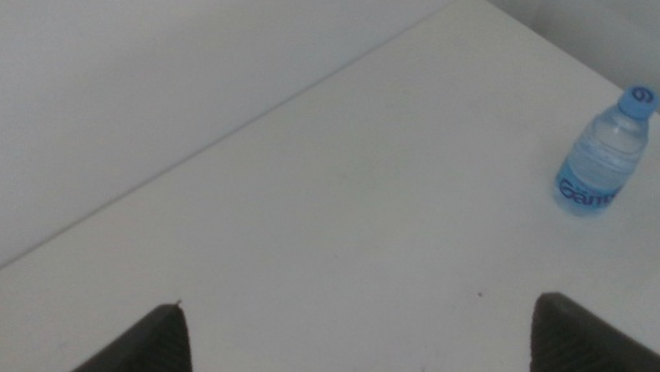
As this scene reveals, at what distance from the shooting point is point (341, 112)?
73.7cm

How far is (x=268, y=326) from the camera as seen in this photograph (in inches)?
22.47

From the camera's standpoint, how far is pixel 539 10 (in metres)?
0.955

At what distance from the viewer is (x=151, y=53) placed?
0.564 metres

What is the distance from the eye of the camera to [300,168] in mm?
688

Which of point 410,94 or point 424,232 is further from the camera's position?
point 410,94

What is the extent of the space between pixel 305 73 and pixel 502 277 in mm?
359

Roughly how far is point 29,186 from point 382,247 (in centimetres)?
36.9

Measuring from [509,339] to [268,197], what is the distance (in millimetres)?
308

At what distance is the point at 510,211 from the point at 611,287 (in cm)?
12.7

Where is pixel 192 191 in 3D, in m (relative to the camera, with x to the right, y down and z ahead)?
(-0.164, 0.007, 0.675)

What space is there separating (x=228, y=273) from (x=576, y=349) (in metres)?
0.540

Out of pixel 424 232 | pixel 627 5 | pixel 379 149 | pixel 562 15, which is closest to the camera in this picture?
pixel 424 232

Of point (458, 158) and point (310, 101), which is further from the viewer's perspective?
point (310, 101)

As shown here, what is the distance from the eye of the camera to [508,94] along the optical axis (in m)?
0.735

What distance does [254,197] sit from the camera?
66.6 cm

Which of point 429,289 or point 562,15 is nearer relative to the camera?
point 429,289

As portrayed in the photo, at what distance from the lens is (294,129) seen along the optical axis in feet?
2.379

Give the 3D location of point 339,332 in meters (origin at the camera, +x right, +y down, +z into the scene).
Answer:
(0.010, 0.148, 0.563)

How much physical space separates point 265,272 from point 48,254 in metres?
0.240

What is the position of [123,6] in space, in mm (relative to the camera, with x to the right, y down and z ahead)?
(-185, -160, 512)

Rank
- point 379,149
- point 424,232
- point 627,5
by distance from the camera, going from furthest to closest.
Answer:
point 627,5 > point 379,149 > point 424,232

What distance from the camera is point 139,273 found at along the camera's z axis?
2.015ft
